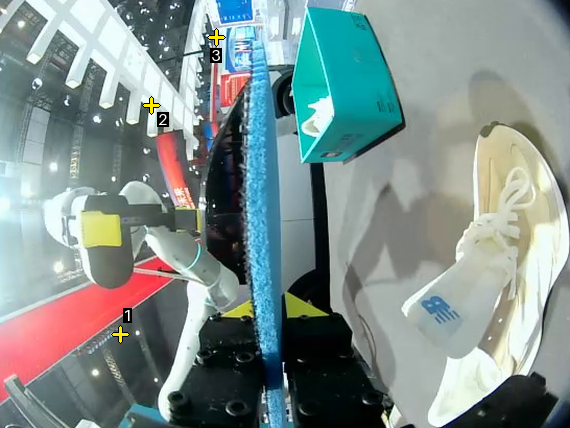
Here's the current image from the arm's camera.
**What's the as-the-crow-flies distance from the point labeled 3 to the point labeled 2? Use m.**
About 3.66 m

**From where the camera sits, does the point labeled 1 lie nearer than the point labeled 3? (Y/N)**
Y

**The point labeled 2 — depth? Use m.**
About 5.60 m

